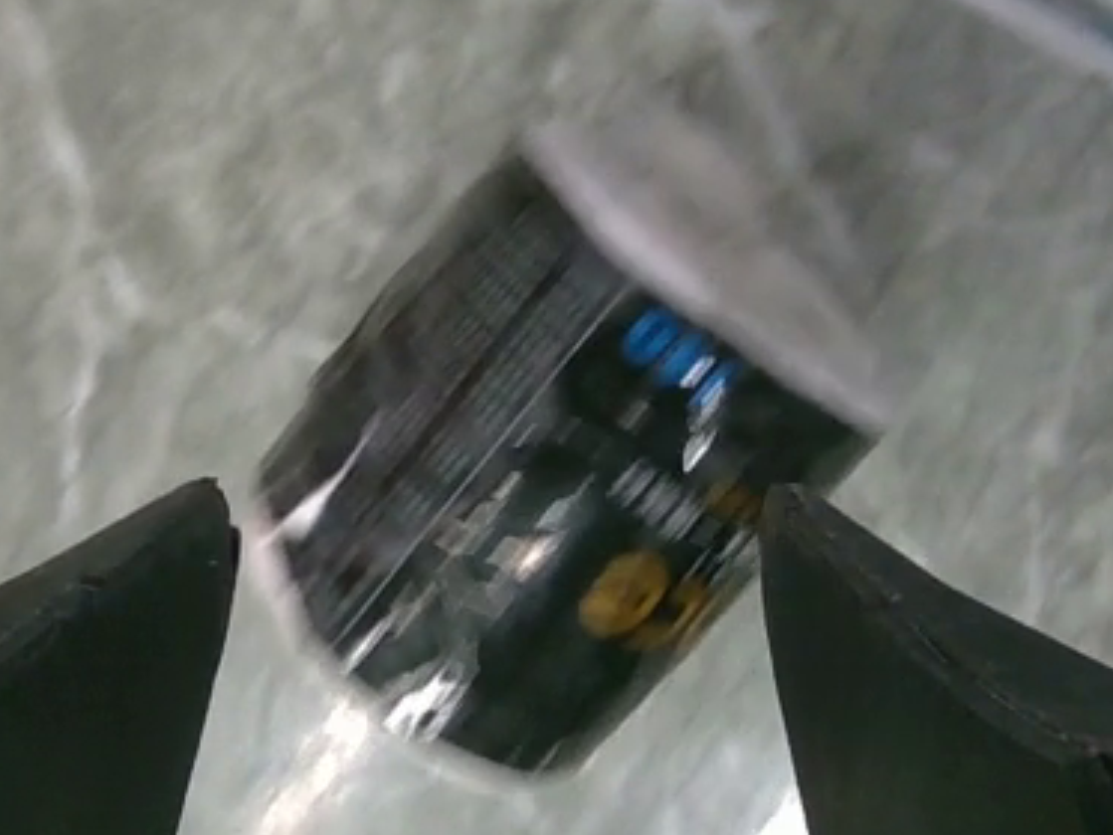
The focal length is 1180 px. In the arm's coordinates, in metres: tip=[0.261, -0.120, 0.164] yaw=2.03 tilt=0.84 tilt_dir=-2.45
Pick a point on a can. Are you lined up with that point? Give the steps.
Can: pixel (514, 487)
Going straight down, the gripper lands at: (588, 454)
Offset right in the picture ≈ -0.013 m
Offset up in the picture ≈ -0.006 m
Picture right, in the arm's axes = (cos(yaw), sin(yaw)) = (cos(2.03), sin(2.03)) = (-0.443, 0.896)
Picture up, in the arm's axes = (-sin(yaw), cos(yaw)) = (-0.896, -0.443)
Move = offset right × picture right + offset up × picture up = -0.013 × (-0.443, 0.896) + (-0.006) × (-0.896, -0.443) = (0.011, -0.009) m
Goal = tip + move = (0.261, -0.120) + (0.011, -0.009) = (0.272, -0.129) m
Length of the move = √(0.011² + (-0.009)²) = 0.014 m
Lined up (within 0.02 m)? 0.014 < 0.02, so yes
